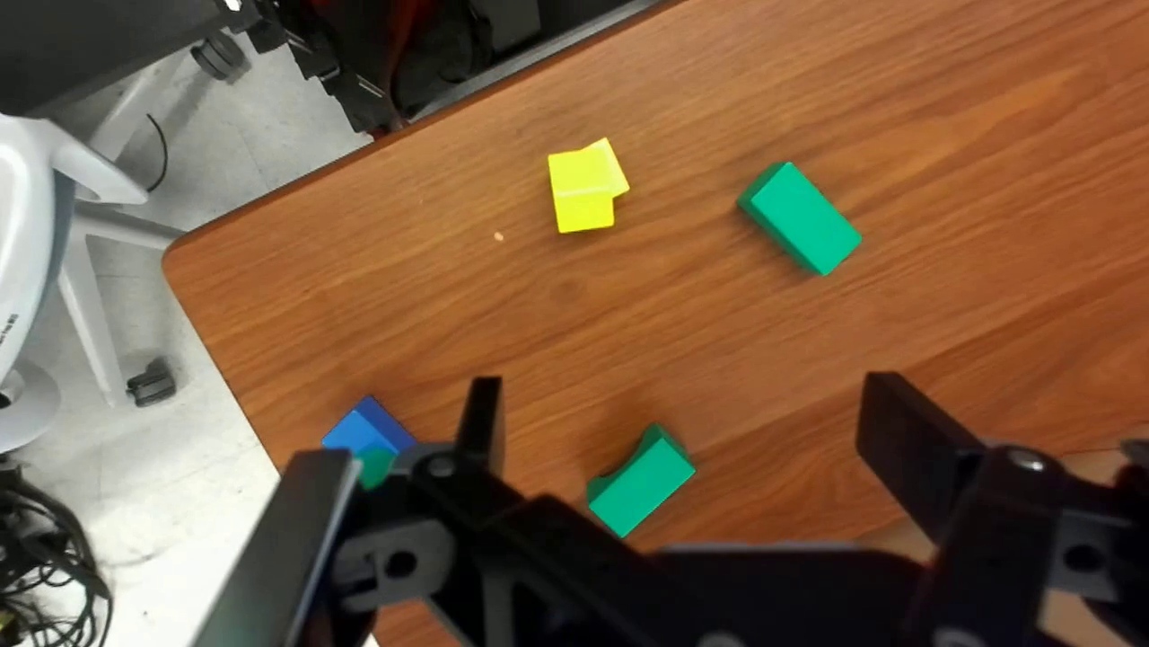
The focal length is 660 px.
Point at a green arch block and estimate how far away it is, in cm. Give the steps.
Position in the image: (642, 485)
Opposite edges: (622, 463), (660, 504)
Apparent span = sqrt((660 - 622)^2 + (504 - 463)^2) = 56 px
Real span ≈ 3.2 cm
Depth = focal length * real span / apparent span = 660 * 3.2 / 56 = 37.7 cm
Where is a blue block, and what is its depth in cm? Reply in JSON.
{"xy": [364, 428], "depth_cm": 36.7}
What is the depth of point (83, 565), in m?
1.20
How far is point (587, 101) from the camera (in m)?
0.37
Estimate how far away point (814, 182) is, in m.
0.39
